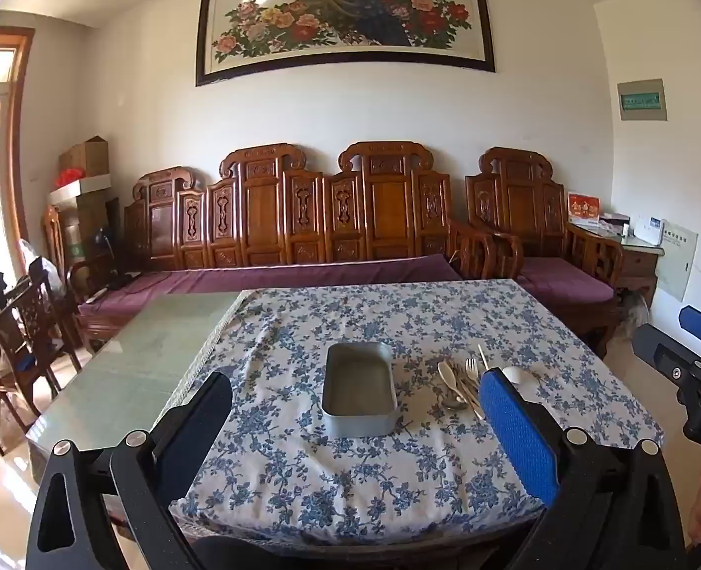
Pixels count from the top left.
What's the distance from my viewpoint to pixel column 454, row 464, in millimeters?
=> 390 millimeters, roughly.
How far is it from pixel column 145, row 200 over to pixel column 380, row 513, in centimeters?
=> Close to 213.5 centimeters.
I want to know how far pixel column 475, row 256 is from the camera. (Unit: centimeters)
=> That's 125.5 centimeters.
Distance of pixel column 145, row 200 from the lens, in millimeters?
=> The camera is 1659 millimeters from pixel column 145, row 200.
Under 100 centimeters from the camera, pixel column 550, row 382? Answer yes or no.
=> yes
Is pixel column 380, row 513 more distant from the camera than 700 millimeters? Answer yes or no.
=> no
